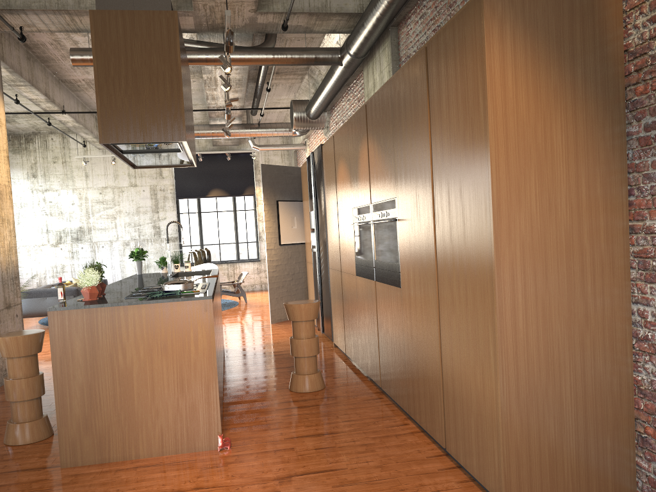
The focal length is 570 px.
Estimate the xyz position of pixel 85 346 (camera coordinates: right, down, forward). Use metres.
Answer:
(-1.89, 0.64, 4.42)

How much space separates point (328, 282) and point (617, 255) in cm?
542

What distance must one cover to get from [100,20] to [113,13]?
109mm

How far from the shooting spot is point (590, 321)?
333cm

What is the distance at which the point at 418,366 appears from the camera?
465 cm

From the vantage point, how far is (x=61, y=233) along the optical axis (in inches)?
680

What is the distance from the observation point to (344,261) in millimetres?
7298

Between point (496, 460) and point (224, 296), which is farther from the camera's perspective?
point (224, 296)

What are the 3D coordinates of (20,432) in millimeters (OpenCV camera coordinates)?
(-2714, 1488, 5017)

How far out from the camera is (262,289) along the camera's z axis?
18422 mm

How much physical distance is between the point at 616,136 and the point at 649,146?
0.60 feet

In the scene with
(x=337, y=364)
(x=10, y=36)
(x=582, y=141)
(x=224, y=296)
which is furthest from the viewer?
(x=224, y=296)

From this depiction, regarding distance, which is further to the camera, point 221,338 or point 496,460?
point 221,338

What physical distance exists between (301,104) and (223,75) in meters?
2.43

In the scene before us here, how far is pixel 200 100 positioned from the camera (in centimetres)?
1440

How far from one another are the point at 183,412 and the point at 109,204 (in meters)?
14.4

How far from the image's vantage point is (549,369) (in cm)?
330

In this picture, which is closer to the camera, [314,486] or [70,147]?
[314,486]

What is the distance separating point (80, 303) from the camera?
4.59 m

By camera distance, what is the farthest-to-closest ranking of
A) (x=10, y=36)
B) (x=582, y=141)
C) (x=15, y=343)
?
1. (x=10, y=36)
2. (x=15, y=343)
3. (x=582, y=141)

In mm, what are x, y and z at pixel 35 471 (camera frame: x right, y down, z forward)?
(-2268, 1604, 4404)

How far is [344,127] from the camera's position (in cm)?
681

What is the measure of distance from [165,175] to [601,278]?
16.1 m
